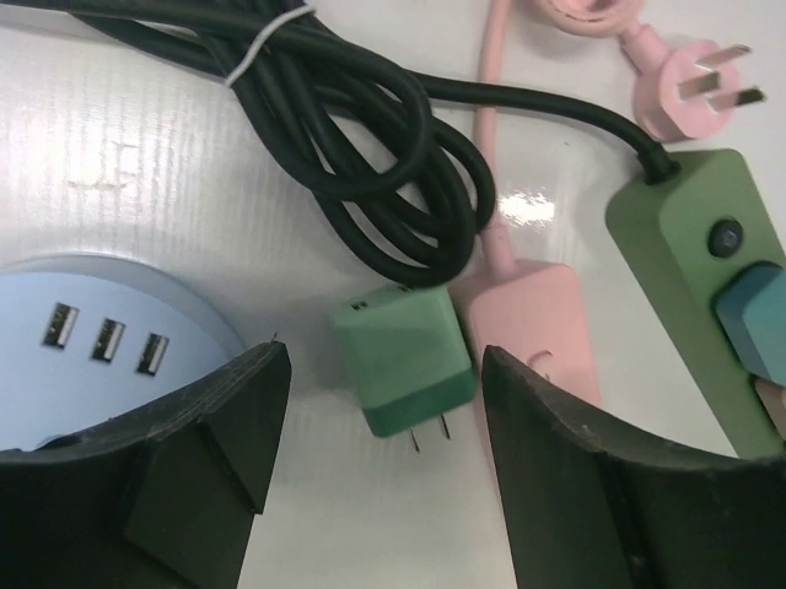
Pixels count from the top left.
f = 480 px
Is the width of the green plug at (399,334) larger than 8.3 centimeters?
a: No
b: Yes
a: No
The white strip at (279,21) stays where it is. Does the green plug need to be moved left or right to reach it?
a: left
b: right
a: left
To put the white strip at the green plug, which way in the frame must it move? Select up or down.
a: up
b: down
b: down
